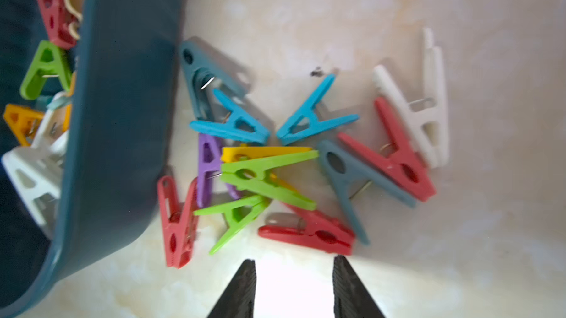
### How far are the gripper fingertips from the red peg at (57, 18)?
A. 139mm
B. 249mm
B

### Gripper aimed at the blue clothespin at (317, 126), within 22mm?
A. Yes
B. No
B

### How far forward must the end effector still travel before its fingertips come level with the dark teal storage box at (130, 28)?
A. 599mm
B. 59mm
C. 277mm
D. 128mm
B

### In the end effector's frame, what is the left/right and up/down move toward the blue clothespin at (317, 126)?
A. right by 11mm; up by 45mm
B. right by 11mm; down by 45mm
A

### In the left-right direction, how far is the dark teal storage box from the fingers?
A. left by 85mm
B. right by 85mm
A

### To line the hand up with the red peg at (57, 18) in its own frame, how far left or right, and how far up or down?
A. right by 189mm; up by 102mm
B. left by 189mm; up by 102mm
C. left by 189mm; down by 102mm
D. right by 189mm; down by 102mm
B

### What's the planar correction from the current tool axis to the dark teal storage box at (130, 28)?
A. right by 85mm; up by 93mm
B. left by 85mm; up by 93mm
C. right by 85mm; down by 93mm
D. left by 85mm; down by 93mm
B

